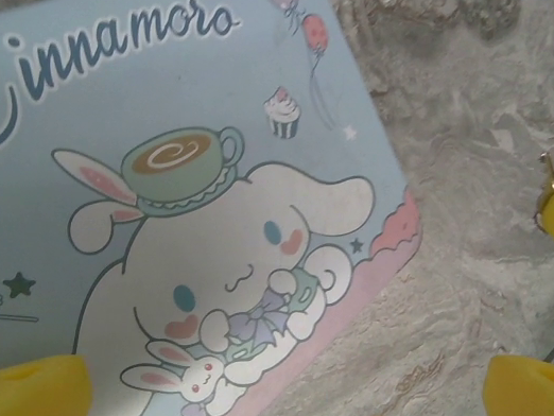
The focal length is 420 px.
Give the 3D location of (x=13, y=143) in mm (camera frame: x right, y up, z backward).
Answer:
(-61, 15, -95)

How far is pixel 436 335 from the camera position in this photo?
290 millimetres

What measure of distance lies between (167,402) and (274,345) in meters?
0.036

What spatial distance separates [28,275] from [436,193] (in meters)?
0.271

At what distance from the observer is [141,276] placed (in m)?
0.109

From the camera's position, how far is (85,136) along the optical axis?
0.338ft

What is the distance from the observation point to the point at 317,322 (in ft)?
0.454

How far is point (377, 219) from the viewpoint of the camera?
0.505 ft

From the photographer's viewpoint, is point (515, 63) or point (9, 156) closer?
point (9, 156)

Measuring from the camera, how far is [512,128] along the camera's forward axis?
36.6 cm

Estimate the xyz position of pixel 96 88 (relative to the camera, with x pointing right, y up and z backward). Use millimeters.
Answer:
(-46, 30, -105)

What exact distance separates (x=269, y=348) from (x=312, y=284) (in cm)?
2.5

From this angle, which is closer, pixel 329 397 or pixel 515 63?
pixel 329 397

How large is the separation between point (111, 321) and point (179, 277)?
0.021m

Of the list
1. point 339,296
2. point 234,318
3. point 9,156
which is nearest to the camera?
point 9,156

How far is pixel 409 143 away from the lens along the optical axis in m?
0.290

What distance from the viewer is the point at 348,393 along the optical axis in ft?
0.798
